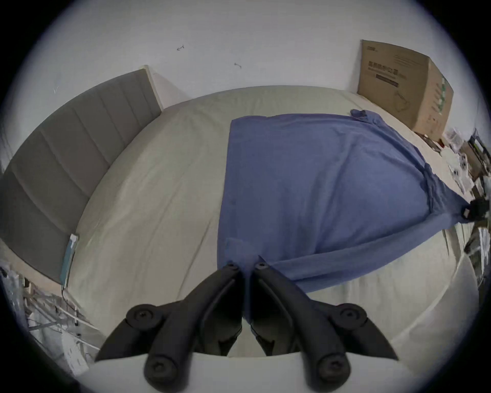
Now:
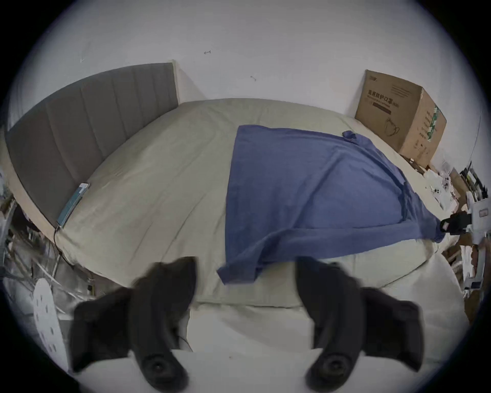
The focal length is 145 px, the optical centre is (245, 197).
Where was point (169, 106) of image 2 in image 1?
[150, 115]
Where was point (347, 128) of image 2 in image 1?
[353, 106]
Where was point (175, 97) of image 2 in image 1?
[155, 104]
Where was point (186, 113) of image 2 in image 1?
[168, 123]
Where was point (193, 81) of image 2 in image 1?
[172, 83]
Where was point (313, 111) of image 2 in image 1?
[313, 92]
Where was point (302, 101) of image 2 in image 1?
[297, 82]
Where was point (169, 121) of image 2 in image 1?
[149, 137]
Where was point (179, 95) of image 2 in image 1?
[159, 100]
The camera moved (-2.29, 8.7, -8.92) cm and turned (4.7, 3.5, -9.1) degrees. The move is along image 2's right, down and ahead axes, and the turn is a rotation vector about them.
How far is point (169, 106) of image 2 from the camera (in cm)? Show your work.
Same point in image 1: (150, 115)
Lens distortion: too large to triangulate
Depth by eye ≈ 76.4 cm
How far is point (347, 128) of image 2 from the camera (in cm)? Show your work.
Same point in image 1: (353, 106)
Lens distortion: too large to triangulate
Depth by eye ≈ 60.1 cm
